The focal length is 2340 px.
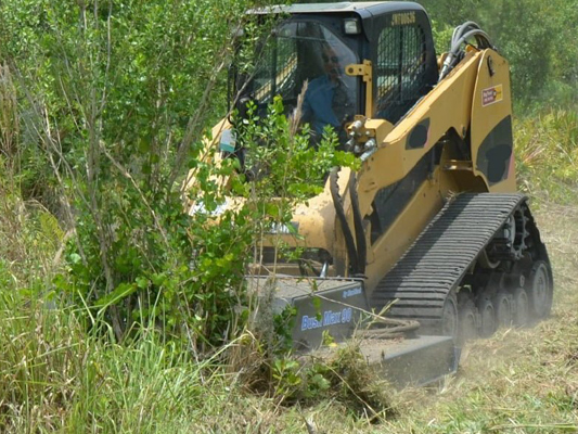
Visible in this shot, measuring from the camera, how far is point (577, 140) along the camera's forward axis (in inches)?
1408

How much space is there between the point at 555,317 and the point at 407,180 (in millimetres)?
2510

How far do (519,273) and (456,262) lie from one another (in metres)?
3.32

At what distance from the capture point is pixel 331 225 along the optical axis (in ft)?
50.4

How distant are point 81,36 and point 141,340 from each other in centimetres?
160

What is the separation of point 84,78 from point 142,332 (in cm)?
136

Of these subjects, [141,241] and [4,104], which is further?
[4,104]

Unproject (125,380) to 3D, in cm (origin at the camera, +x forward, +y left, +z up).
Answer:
(1097, 77, -76)

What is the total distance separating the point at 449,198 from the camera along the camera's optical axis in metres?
19.2

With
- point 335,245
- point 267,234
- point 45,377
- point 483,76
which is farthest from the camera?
point 483,76

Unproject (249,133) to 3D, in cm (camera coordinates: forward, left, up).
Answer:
(1263, 21, 45)

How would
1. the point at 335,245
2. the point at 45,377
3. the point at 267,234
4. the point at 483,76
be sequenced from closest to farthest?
the point at 45,377 → the point at 267,234 → the point at 335,245 → the point at 483,76

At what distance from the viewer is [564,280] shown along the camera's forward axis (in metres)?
23.2

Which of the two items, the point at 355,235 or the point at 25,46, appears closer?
the point at 25,46

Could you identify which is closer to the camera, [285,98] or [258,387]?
[258,387]

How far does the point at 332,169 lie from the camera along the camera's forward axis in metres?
14.5

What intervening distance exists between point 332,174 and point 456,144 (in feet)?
14.5

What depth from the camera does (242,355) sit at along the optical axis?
12274 mm

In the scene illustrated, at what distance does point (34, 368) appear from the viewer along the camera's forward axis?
10.8 metres

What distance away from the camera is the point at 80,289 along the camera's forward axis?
1245cm

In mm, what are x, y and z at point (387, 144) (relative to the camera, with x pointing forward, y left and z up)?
(16235, -684, 500)

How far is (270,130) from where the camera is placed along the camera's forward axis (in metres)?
12.5

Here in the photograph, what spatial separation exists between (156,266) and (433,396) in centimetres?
258
